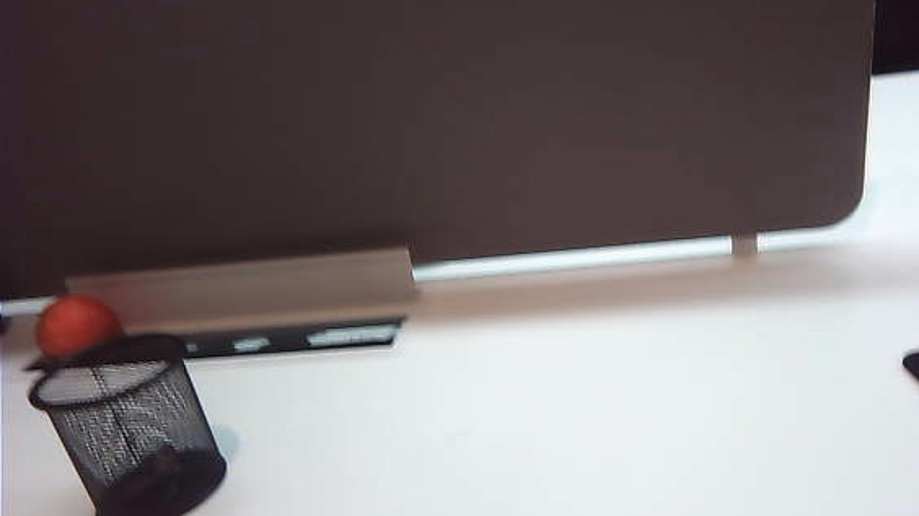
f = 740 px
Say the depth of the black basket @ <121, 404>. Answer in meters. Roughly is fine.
around 0.44 m

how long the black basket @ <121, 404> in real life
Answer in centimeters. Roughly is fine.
around 13 cm

